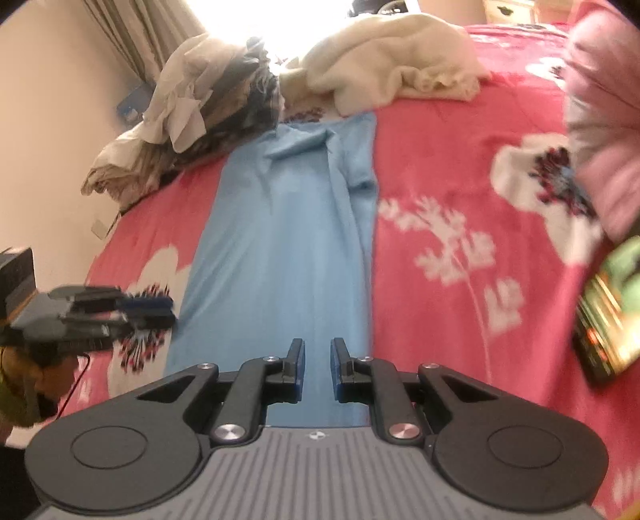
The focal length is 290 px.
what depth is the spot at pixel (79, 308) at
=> 231 mm
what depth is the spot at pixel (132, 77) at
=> 1292 mm
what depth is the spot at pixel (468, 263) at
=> 230 mm
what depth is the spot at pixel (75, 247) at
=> 1084 mm
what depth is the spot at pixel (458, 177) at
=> 290 mm
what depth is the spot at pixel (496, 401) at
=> 63 mm
